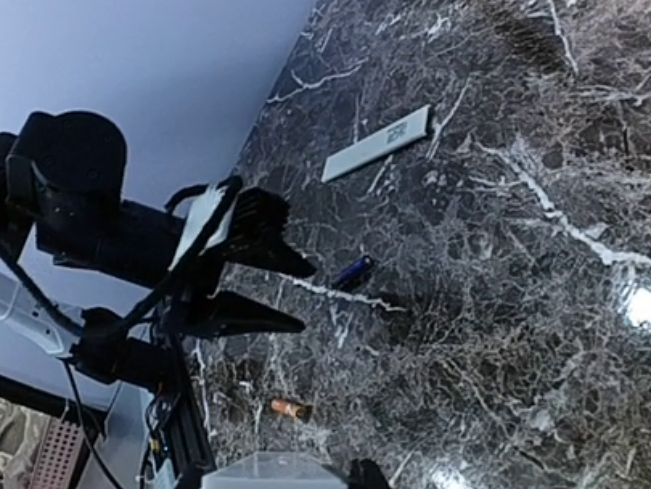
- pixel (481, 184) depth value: 34.4 cm
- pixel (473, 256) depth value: 32.8 cm
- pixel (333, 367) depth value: 40.7 cm
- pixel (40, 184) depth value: 28.8 cm
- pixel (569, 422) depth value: 22.9 cm
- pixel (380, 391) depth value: 35.2 cm
